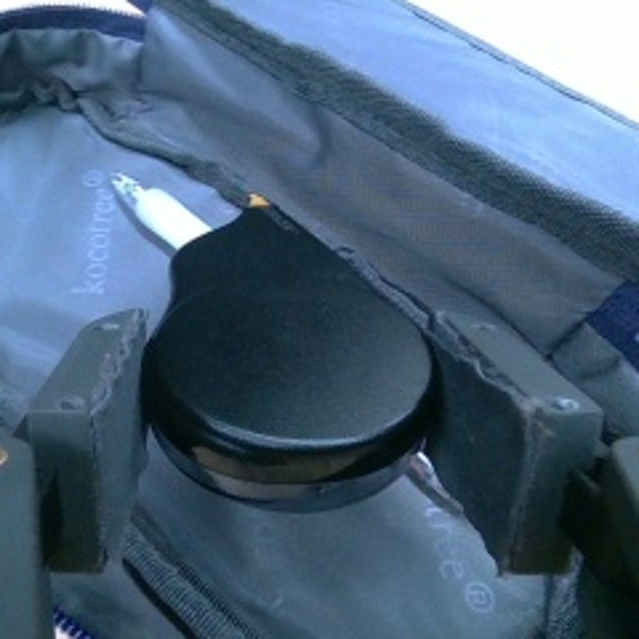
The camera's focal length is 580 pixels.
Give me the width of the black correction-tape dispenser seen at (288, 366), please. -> Approximately 5.1 cm.
